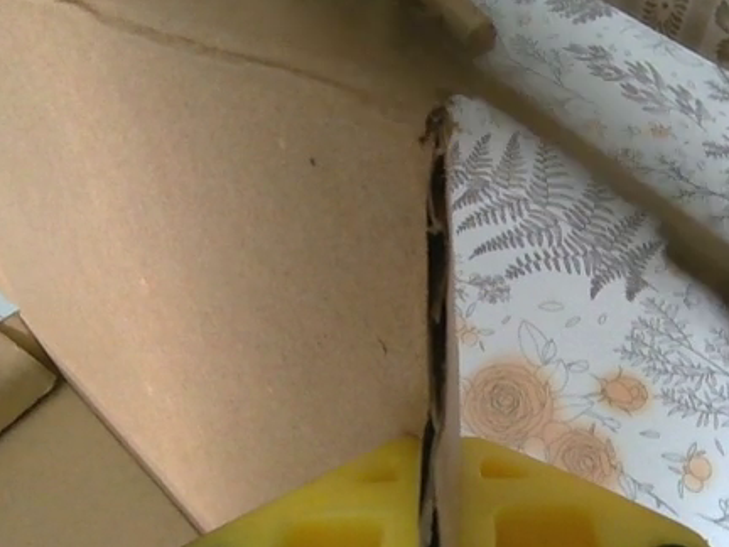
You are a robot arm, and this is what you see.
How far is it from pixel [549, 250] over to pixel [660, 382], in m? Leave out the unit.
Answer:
0.089
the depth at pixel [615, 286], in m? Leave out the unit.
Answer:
0.338
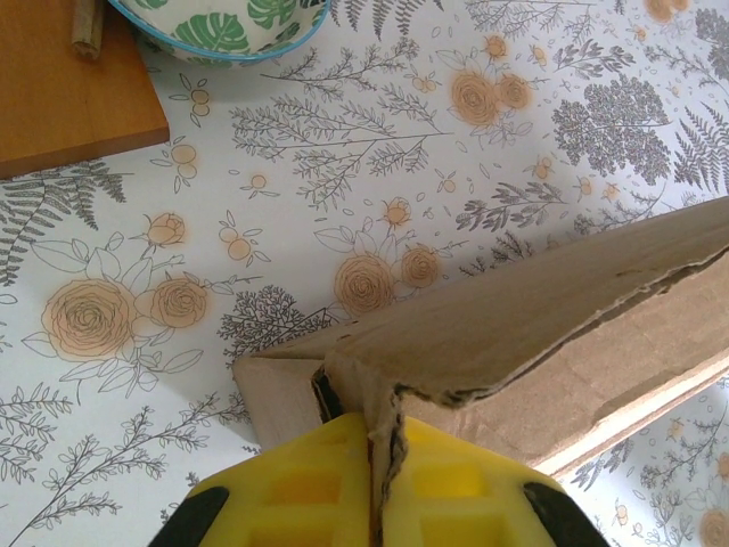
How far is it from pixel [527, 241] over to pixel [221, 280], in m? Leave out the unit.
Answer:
0.221
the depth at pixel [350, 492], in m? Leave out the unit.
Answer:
0.063
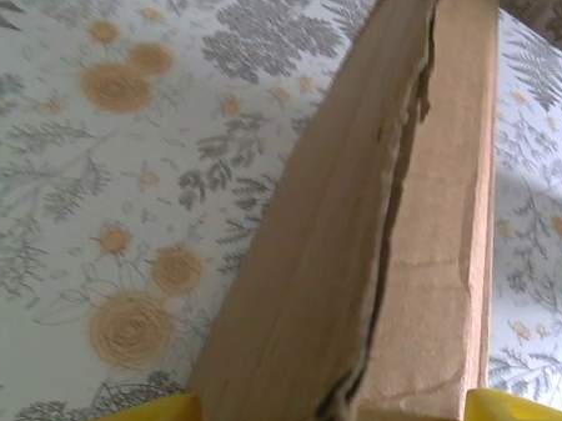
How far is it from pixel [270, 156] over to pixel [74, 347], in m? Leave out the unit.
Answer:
0.177
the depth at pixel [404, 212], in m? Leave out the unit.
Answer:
0.118
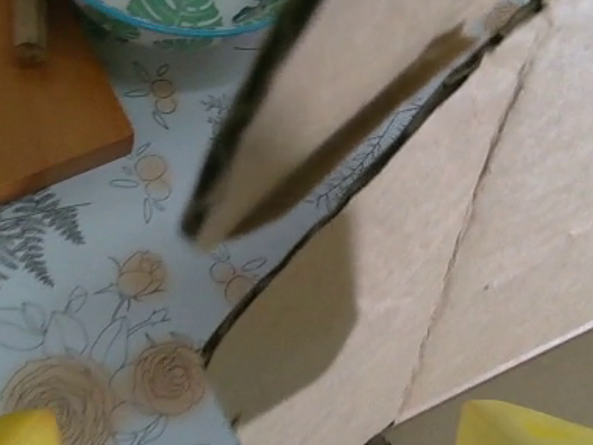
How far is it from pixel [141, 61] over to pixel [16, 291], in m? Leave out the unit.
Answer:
0.110
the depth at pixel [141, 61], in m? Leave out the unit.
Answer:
0.257
